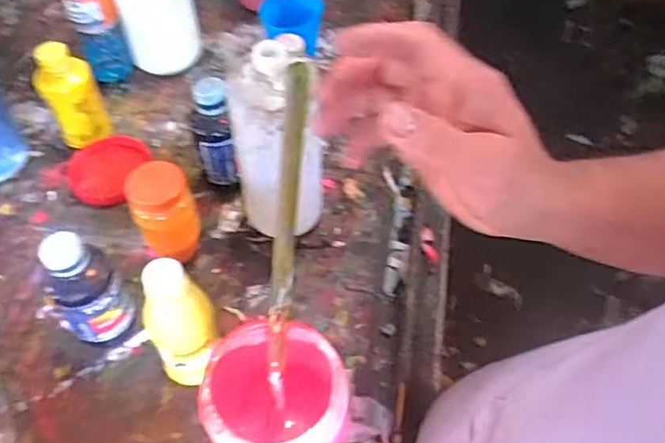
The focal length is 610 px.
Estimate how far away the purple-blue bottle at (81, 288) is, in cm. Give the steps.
Opposite edges: (47, 235), (120, 344)
Actual size across the view ≈ 11.8 cm
Size in the image = √((120 − 47)² + (344 − 235)²) = 131 px
Distance from the camera = focal length × actual size ÷ size in the image = 610 × 11.8 ÷ 131 = 54.9 cm
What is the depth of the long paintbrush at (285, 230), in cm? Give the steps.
Opposite edges: (303, 56), (276, 401)
Actual size across the view ≈ 20.4 cm
Size in the image = √((303 − 276)² + (401 − 56)²) = 346 px
Distance from the camera = focal length × actual size ÷ size in the image = 610 × 20.4 ÷ 346 = 36.0 cm
